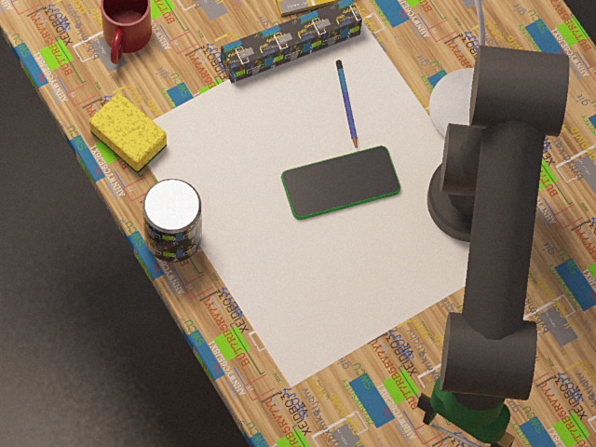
Q: I want to know how far the pencil at (x=346, y=102) is from the mug at (x=126, y=25). Report lengths in meters. Just the number.
A: 0.31
Q: If I'm looking through this camera, how far away is the pencil at (x=346, y=102)? Report lengths in meters. Just the number.
A: 2.85
Q: The box at (x=291, y=40) or the spot at (x=223, y=412), farther from camera?
A: spot at (x=223, y=412)
Q: What's the camera's distance to the spot at (x=455, y=95)? Report lengths in meters. Just the number.
A: 2.85
Q: From this vantage point, how far off is the phone at (x=340, y=182)? Report lengths in meters. Just the number.
A: 2.81
